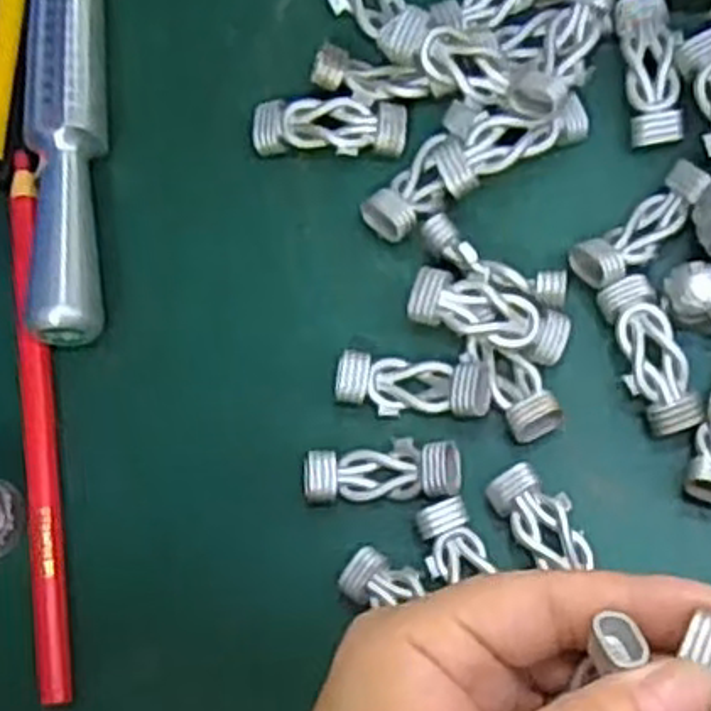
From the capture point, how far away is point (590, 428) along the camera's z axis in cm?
29.9

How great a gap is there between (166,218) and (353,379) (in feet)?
0.264

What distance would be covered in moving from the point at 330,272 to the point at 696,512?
12.9 cm

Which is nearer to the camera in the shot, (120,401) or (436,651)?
(436,651)

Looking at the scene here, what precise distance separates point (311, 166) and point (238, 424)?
0.267ft

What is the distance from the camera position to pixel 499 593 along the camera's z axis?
22.1 centimetres

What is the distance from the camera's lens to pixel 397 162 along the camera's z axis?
0.325 m

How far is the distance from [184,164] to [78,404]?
0.081 meters

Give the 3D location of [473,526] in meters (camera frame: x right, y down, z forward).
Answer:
(0.034, 0.049, 0.294)

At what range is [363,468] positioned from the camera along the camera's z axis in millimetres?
304

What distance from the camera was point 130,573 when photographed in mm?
309

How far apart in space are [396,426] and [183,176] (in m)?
0.103

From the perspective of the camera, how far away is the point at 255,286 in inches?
12.82

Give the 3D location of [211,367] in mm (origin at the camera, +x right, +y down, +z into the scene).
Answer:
(-43, 5, 320)

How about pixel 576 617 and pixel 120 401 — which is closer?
pixel 576 617

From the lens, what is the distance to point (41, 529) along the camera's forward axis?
31.1 centimetres

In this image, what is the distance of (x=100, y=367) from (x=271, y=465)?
0.205 ft

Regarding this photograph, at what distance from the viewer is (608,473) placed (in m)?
0.296

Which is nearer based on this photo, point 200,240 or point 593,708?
point 593,708

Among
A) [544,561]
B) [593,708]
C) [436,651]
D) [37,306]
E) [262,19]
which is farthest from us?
[262,19]

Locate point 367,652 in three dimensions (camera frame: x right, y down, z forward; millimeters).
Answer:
(3, 65, 222)

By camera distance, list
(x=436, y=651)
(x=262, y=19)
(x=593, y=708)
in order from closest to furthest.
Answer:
(x=593, y=708), (x=436, y=651), (x=262, y=19)

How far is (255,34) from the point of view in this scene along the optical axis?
13.54 inches
